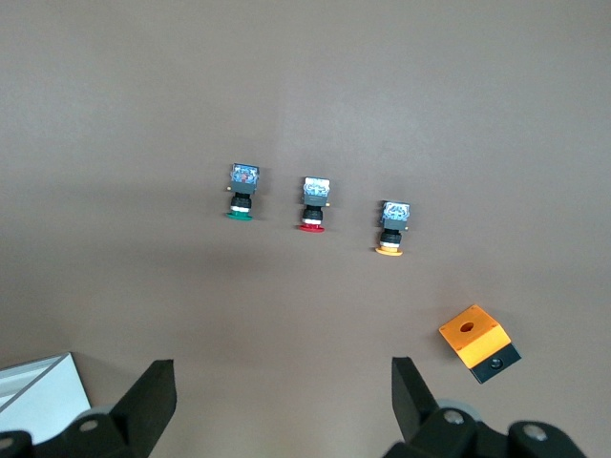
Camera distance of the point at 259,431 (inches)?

24.4 in

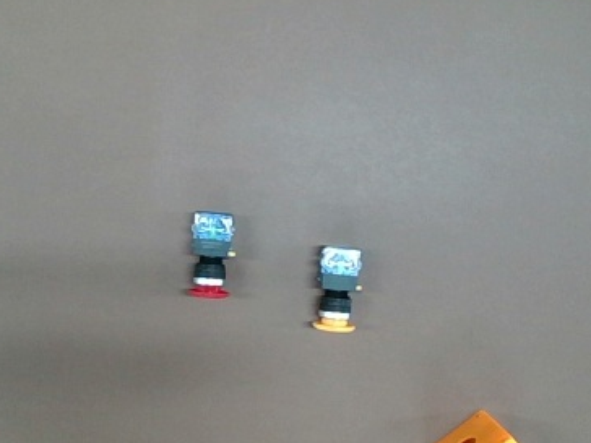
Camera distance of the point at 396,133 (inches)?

23.3 in

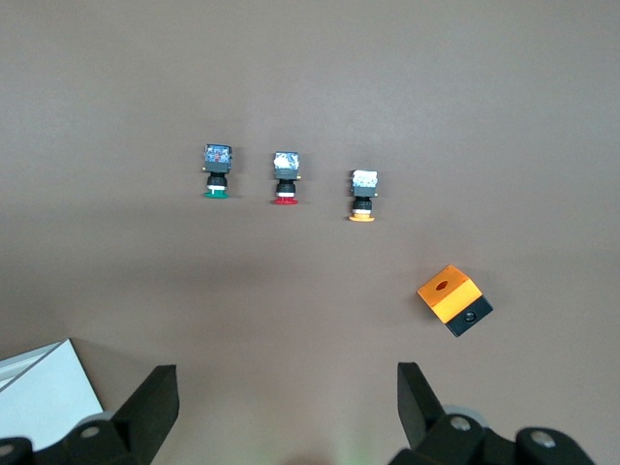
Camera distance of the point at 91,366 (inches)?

25.1 in

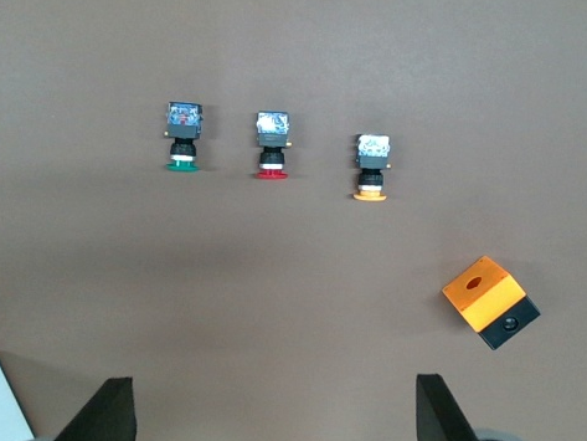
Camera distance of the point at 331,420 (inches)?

26.0 in

